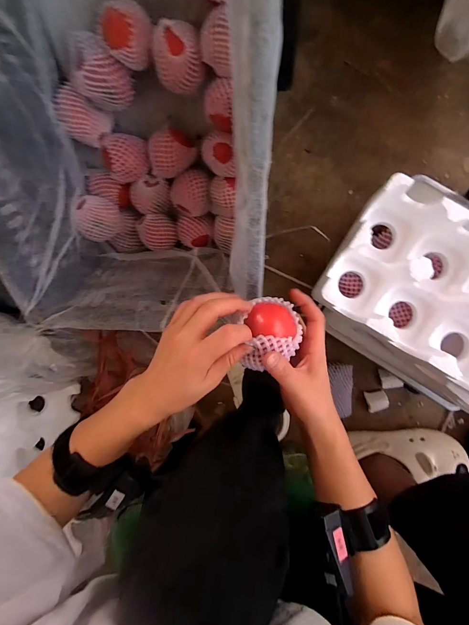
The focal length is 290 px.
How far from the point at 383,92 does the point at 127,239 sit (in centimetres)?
62.7

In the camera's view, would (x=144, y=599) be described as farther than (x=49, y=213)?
No

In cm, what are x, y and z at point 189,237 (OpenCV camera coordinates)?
(-8.6, -14.8, 54.8)

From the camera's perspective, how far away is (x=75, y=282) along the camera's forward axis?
50.6 centimetres

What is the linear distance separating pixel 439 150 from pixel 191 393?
69.5 centimetres

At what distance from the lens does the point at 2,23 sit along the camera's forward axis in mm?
330

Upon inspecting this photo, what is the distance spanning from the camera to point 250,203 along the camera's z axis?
0.29 meters

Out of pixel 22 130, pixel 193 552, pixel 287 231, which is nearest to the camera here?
pixel 193 552

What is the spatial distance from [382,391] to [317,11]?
842 mm

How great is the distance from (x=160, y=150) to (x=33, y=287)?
0.28 metres

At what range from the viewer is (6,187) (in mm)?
370

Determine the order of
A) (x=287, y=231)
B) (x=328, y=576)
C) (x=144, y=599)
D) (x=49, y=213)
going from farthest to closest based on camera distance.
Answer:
1. (x=287, y=231)
2. (x=49, y=213)
3. (x=328, y=576)
4. (x=144, y=599)

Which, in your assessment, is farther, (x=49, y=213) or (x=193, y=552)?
(x=49, y=213)

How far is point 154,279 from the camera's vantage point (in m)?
0.51

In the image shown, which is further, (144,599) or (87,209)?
(87,209)

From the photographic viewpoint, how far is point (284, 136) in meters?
0.61

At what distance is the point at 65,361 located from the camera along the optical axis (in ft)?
1.81

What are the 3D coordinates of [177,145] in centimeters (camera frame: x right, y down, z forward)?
(-8.9, -26.7, 43.9)

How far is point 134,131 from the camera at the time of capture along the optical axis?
19.24 inches

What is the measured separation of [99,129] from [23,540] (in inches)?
19.56

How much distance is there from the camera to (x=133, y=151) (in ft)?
1.50

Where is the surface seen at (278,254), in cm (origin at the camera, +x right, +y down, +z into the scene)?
(9.8, -13.3, 62.8)

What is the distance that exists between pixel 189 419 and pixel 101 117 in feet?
1.91
